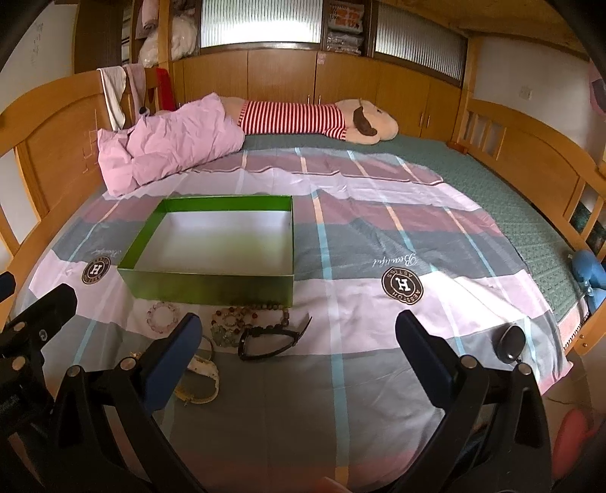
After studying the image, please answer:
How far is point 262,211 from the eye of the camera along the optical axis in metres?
0.455

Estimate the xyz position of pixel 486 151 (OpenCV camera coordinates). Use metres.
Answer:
(1.224, -0.623, 1.066)

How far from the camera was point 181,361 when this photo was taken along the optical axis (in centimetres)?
8.2

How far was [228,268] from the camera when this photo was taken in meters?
0.386

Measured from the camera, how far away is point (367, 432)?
19.8 centimetres

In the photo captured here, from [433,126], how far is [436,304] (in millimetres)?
1490

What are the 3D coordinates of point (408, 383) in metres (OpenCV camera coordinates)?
(0.143, 0.180, 0.244)

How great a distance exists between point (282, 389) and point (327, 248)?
0.869ft

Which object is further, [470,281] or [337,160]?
[337,160]

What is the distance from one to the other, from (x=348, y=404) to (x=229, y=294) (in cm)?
21.4

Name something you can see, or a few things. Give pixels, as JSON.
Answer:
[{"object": "black mouse", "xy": [511, 341]}, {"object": "cream bracelet", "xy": [201, 379]}, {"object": "black band", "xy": [271, 338]}]

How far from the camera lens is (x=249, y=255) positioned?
41.3 centimetres

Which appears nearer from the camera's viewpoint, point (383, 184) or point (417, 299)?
point (417, 299)

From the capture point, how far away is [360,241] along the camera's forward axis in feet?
1.494

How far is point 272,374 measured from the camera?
25.7 cm

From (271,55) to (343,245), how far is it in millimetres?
1185

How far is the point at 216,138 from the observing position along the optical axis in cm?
71.8

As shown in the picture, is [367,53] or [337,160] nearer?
[337,160]
